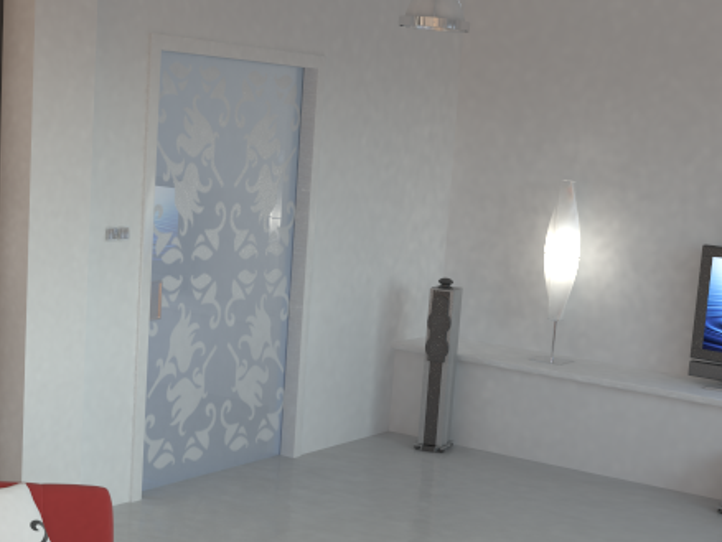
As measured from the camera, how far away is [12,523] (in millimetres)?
5597

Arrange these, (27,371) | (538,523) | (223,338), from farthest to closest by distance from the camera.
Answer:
1. (223,338)
2. (538,523)
3. (27,371)

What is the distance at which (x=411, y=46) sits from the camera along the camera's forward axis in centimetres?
1008

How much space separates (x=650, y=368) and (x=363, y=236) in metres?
2.17

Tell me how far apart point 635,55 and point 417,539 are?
391 cm

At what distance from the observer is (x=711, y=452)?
9107mm

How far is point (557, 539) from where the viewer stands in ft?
26.1

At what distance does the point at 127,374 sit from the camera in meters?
8.07

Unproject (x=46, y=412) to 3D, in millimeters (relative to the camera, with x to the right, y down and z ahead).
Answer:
(-1540, 703, 7315)

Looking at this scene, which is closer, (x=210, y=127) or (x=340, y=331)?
(x=210, y=127)

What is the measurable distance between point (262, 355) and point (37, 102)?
270 cm

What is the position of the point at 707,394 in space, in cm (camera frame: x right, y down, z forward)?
(221, 78, 916)

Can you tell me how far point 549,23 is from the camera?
10.3 meters

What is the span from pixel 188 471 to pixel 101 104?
2.32m

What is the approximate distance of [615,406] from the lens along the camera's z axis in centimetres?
946

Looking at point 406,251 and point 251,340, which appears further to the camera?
point 406,251

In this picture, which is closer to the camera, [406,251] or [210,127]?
[210,127]

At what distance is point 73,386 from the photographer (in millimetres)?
7446

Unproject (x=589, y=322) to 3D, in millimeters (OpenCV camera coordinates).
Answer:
(1603, 357, 10189)

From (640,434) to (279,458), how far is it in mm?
2346

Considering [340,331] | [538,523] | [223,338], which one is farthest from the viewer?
[340,331]

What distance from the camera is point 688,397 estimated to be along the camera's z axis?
9.12 m

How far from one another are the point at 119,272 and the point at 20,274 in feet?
2.83
